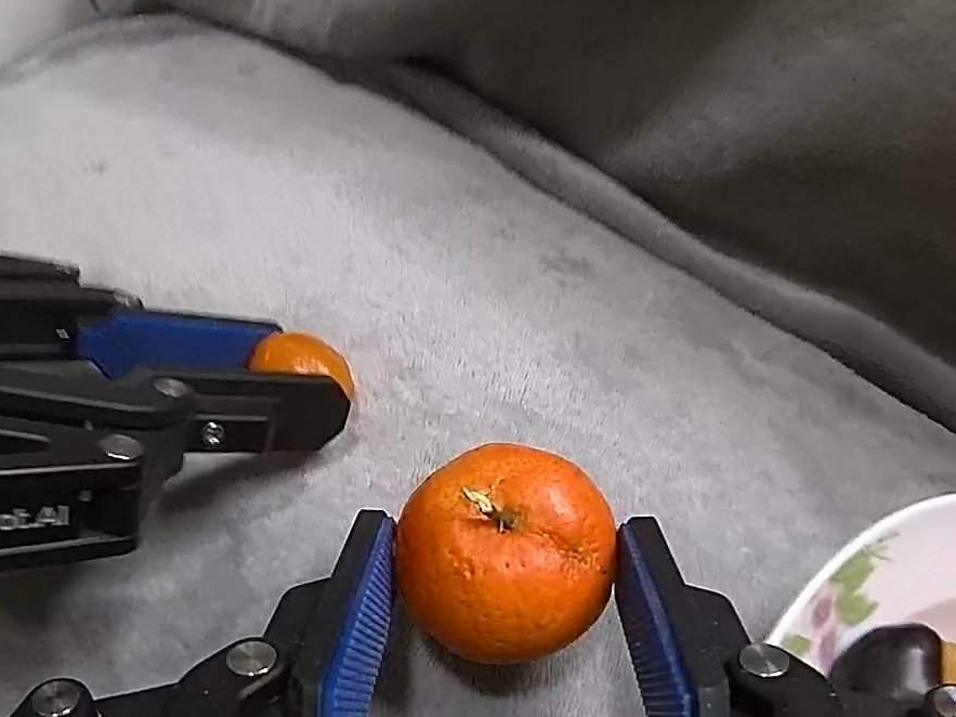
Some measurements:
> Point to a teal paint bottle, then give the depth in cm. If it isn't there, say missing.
missing
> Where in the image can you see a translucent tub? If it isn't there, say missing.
missing
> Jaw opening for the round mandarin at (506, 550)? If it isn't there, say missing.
Around 3.9 cm.
